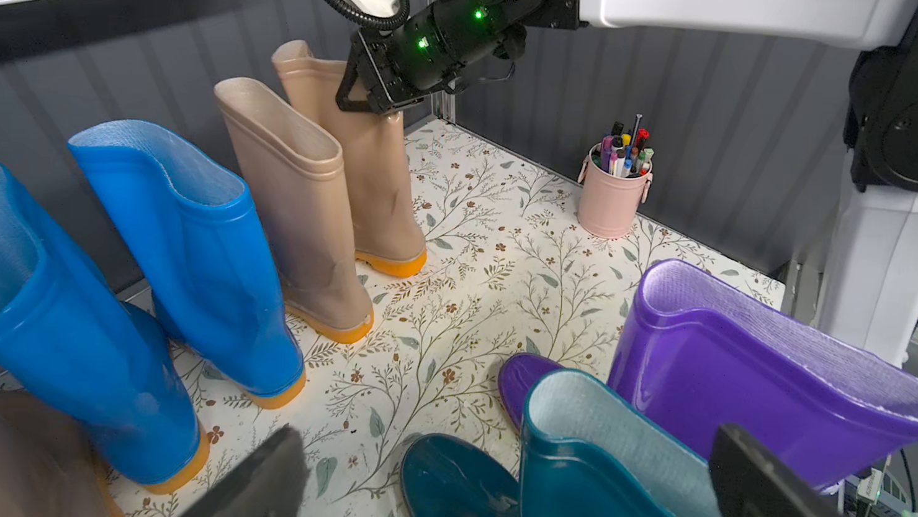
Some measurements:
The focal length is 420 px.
**Question:** What lateral offset separates the beige boot at pixel (291, 158) from the gripper's fingertips? (Unit: centimetres) Round it. Spell it out.
**Answer:** Left seventeen centimetres

**Question:** What lateral offset separates the bright blue rain boot at pixel (179, 204) from the gripper's fingertips? (Unit: centimetres) Round it. Spell it out.
**Answer:** Left twenty-three centimetres

**Question:** camera to the bright blue rain boot at pixel (179, 204) distance pls
(Unit: centimetres) Round it. Spell it out.
**Answer:** Twenty-nine centimetres

**Question:** How far must the jaws travel forward to reach the level of the beige boot at pixel (291, 158)? (Unit: centimetres) Round it. Spell it out.
**Answer:** Twenty-five centimetres

